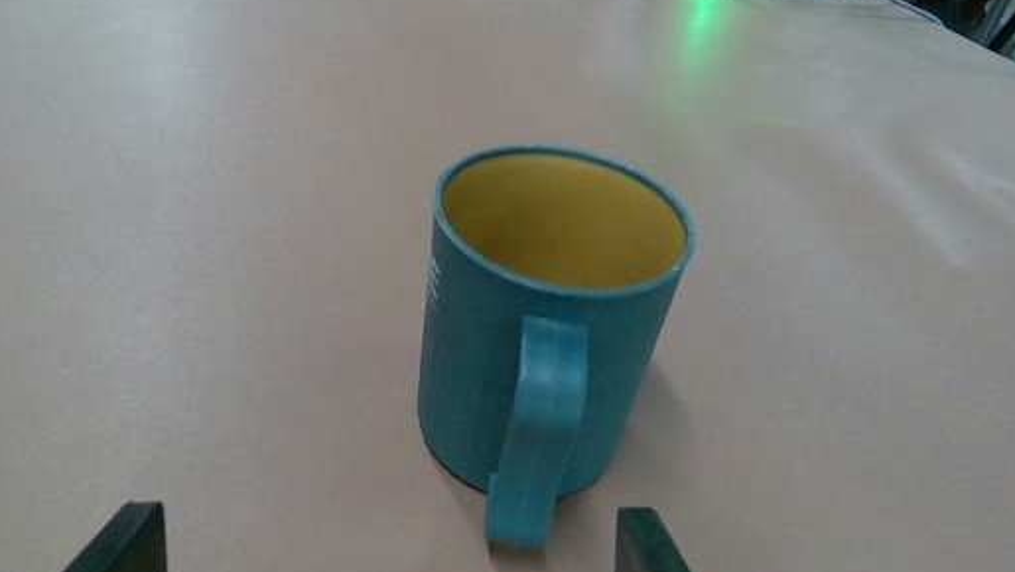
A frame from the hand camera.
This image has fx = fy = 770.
* **camera proximity the handle vs the cup:** handle
* **estimated width of the cup (cm):** 7
* **the handle grasp width (cm):** 2
